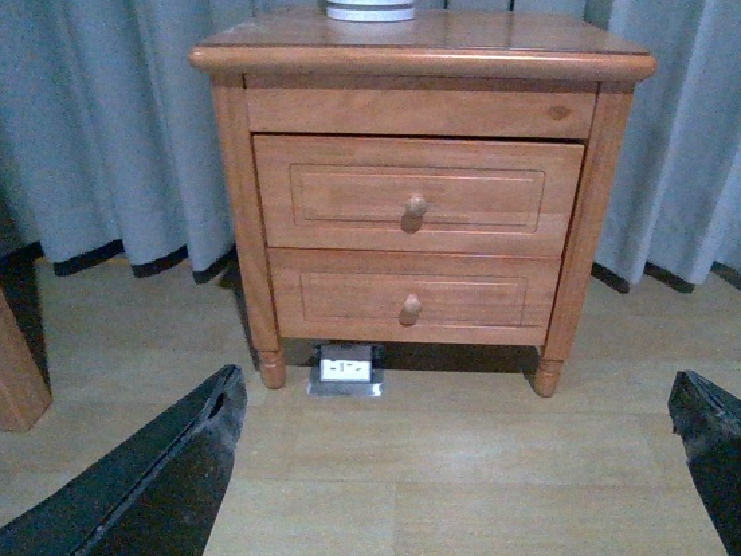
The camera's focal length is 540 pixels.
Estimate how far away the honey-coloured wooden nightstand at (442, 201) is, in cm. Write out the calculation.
Physical size ~ 42.2 cm
Edges: (230, 195), (604, 206)
Size in the image = sqrt((604 - 230)**2 + (206 - 195)**2) = 374 px
Distance from the camera = focal length * physical size / size in the image = 540 * 42.2 / 374 = 60.9 cm
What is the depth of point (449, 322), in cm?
70.4
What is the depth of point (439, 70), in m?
0.518
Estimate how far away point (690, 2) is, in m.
0.742
